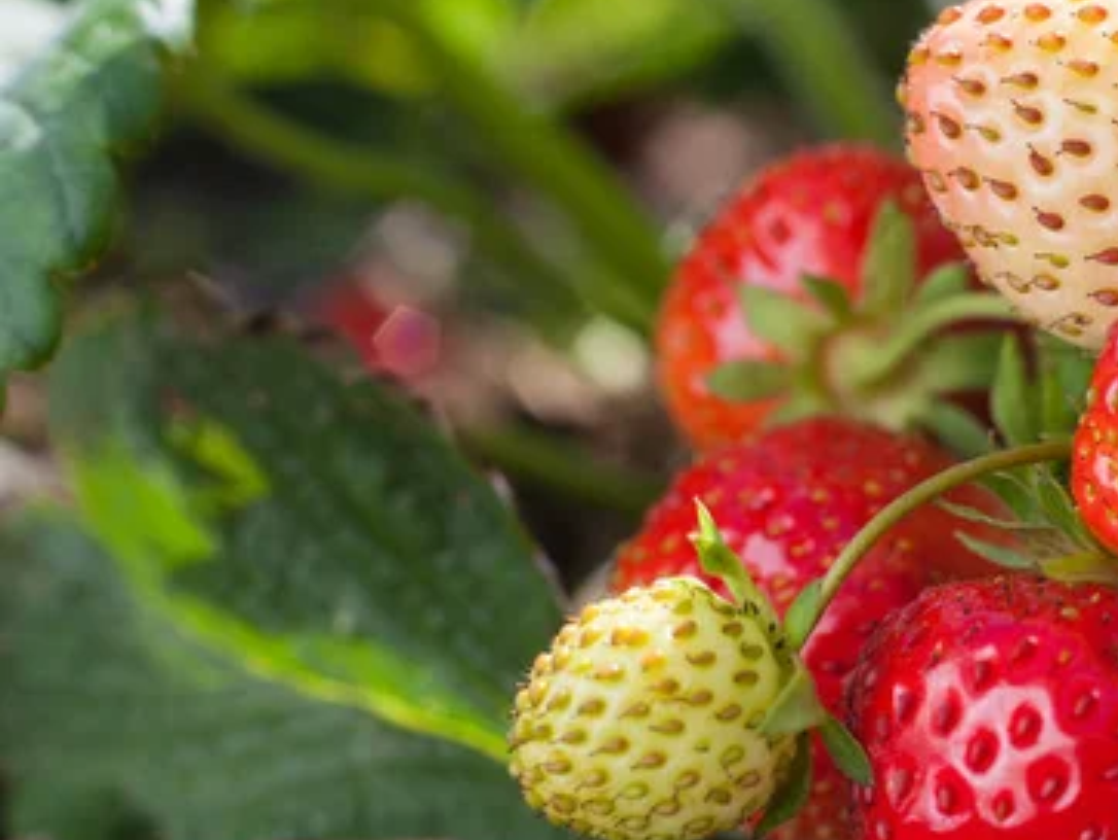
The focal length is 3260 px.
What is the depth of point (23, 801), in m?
0.30
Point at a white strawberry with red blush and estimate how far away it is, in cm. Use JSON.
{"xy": [1101, 131], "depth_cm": 22.0}
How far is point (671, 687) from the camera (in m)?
0.21
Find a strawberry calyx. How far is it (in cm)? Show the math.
Pixel: (792, 684)
Edges: (699, 501), (807, 795)
Span in the image = √((807 − 699)² + (795 − 501)²) = 313 px
Real span ≈ 2.1 cm
Depth = focal length × real span ÷ span in the image = 3260 × 2.1 ÷ 313 = 21.9 cm
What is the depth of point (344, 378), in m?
0.29
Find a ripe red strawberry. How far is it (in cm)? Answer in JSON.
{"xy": [1073, 801], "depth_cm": 21.9}
